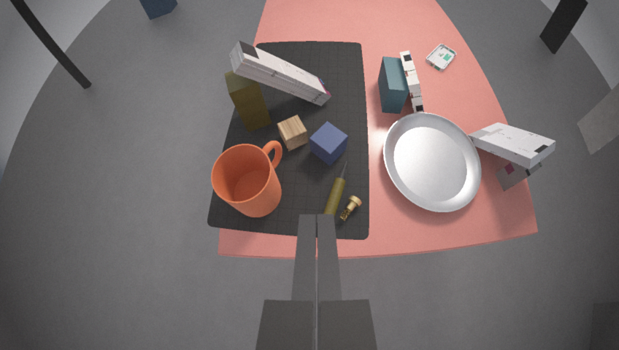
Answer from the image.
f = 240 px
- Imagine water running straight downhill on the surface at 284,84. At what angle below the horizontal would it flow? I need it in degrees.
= 90
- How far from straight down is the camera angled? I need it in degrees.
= 23
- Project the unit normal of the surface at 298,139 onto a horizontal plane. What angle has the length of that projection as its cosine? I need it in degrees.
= 0
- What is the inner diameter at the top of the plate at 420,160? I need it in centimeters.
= 17.3
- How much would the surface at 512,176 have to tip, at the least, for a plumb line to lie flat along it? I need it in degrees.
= 0
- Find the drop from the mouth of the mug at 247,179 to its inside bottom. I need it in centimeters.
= 7.6
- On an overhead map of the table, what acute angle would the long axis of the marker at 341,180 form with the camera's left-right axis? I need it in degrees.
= 70
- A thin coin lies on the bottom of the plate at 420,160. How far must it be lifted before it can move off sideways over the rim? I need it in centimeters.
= 1.5
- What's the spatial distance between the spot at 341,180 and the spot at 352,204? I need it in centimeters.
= 3.8
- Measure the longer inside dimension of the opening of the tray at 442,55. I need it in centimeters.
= 9.6
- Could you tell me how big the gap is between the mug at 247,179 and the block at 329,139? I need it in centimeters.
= 4.1
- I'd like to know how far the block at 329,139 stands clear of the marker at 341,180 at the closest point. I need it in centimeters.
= 1.5
